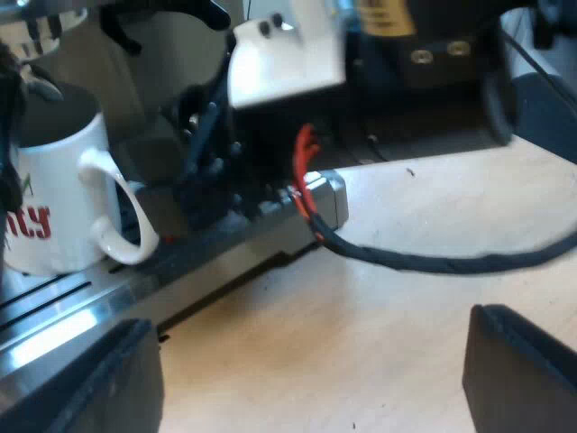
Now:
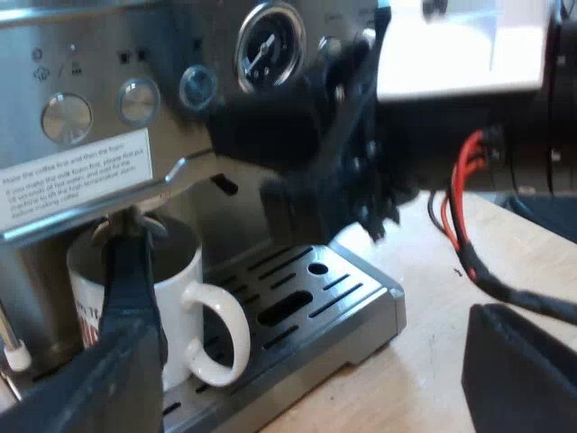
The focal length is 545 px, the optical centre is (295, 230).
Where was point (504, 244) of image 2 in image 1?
hidden
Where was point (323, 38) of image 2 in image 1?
out of view
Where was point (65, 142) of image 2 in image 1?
out of view
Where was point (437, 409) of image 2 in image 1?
[373, 298]
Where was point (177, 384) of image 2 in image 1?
[88, 264]
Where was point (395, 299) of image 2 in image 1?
[334, 191]
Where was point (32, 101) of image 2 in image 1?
out of view
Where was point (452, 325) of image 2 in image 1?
[398, 221]
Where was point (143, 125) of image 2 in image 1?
out of view
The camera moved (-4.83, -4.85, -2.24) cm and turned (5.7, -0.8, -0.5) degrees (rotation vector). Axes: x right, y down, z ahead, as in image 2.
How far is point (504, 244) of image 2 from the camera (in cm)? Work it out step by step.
Match in image 1: hidden, so can't triangulate
Depth ≈ 65.0 cm
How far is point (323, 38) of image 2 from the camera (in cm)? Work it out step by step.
Match in image 1: out of view, so can't triangulate
Depth ≈ 28.8 cm
